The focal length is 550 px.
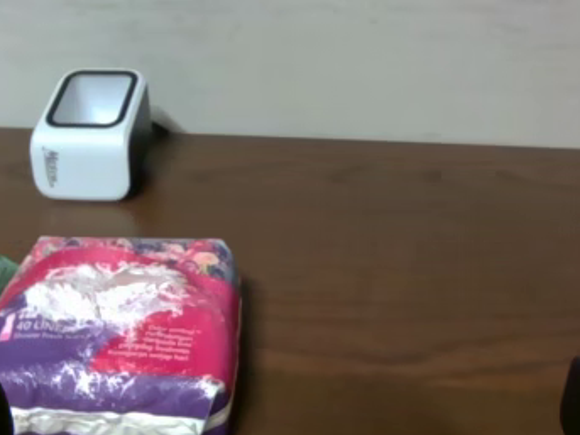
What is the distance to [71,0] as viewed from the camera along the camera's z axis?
0.558m

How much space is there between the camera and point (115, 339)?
260 millimetres

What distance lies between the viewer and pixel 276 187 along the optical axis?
51.6cm

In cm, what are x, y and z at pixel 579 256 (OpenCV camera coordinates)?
(22.1, 3.0, 42.5)

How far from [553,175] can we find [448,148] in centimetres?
10.7

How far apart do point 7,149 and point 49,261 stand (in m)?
0.333

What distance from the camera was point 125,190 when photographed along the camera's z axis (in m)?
0.480

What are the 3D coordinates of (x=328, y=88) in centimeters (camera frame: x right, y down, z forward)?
(4.1, -13.6, 58.2)

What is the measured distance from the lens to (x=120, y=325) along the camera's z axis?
0.871 ft

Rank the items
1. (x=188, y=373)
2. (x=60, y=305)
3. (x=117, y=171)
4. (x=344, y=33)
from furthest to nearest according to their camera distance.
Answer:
1. (x=344, y=33)
2. (x=117, y=171)
3. (x=60, y=305)
4. (x=188, y=373)

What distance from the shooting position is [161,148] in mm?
589

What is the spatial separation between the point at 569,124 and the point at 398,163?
0.188 m

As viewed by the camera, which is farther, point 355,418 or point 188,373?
point 355,418

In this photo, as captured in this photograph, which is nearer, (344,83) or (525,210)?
(525,210)

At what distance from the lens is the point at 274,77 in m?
0.581

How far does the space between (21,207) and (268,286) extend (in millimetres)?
249

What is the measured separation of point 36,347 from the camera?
0.833 feet

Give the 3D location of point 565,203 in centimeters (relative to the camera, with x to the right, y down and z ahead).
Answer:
(24.6, -1.2, 49.5)

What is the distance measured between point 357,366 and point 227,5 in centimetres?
38.7

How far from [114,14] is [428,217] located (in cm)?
37.8

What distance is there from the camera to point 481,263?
41.5 centimetres

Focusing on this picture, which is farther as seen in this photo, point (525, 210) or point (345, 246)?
point (525, 210)

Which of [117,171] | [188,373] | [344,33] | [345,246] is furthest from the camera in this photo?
[344,33]
